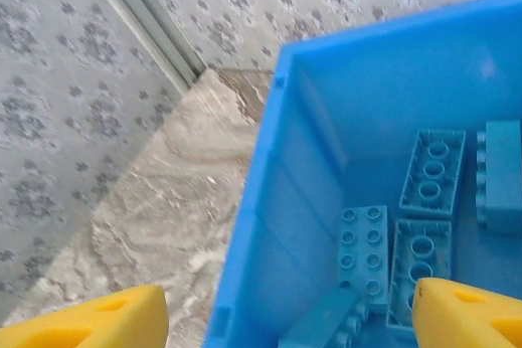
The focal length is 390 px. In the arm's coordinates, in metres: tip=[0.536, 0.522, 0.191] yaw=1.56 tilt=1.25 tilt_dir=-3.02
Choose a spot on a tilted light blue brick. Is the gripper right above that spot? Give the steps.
Tilted light blue brick: at (326, 344)
Going straight down, the gripper lands: below the image
Error right in the image: about -0.018 m
Error up in the image: about 0.019 m
Image right, in the arm's axes = (cos(yaw), sin(yaw)) = (cos(1.56), sin(1.56)) = (0.011, 1.000)
Image up, in the arm's axes = (-sin(yaw), cos(yaw)) = (-1.000, 0.011)
Move = error right * image right + error up * image up = -0.018 * (0.011, 1.000) + 0.019 * (-1.000, 0.011) = (-0.019, -0.018) m
Target = tip + move = (0.536, 0.522) + (-0.019, -0.018) = (0.517, 0.504) m
Distance to move = sqrt((-0.019)^2 + (-0.018)^2) = 0.026 m
Lined up (within 0.02 m)? 0.026 >= 0.02, so no
